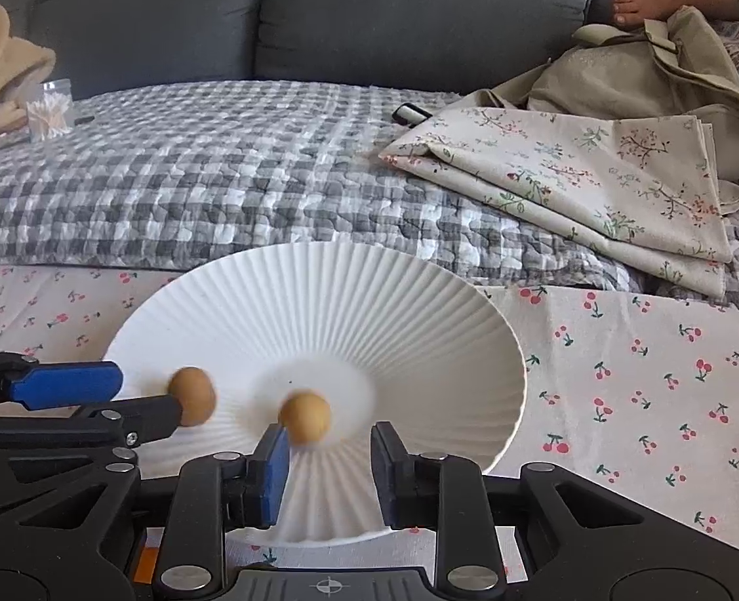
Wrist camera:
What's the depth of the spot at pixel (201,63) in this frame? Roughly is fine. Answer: 79 cm
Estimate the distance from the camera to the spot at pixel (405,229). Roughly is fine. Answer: 35 cm
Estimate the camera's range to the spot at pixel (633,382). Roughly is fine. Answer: 27 cm
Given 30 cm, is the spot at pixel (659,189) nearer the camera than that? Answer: No
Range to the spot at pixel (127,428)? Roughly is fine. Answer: 15 cm
